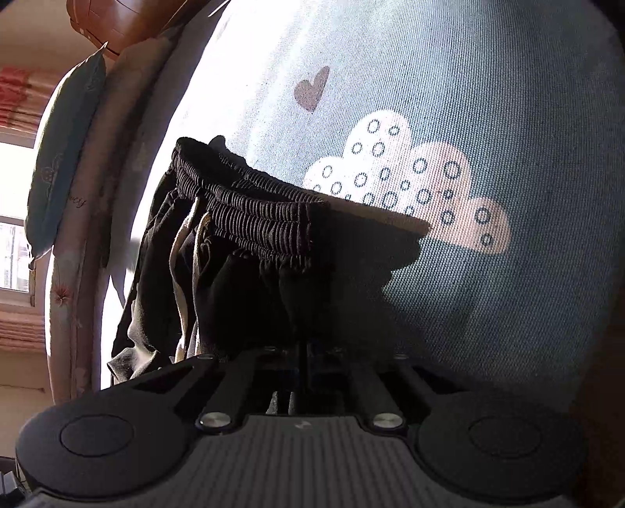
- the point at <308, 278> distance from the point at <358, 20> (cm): 20.6
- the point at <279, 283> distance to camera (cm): 15.1
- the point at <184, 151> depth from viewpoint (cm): 27.1
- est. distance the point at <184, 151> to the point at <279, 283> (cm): 20.8
